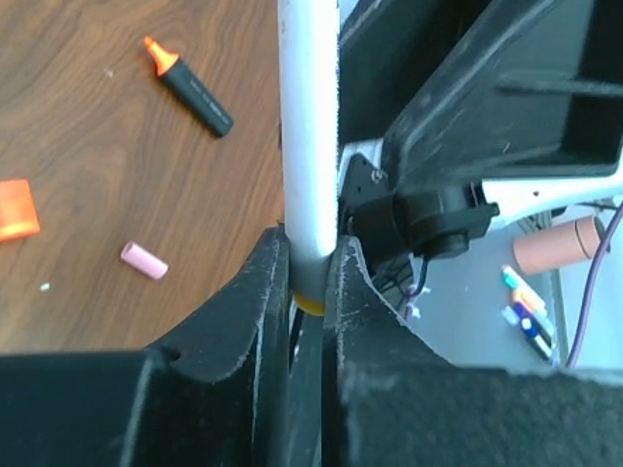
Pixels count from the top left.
Q: If the aim is to nudge the orange cap @ <6, 201> so it ends up nearer the pink cap @ <134, 254>, should the gripper contact the orange cap @ <6, 201> on its left or right side from the camera's perspective?
(1) left
(2) right
A: (1) left
Q: Which direction, right or left, do you sweep the orange cap @ <6, 201> to get it closer to the gripper, as the camera sees it?
(1) left
(2) right
A: (2) right
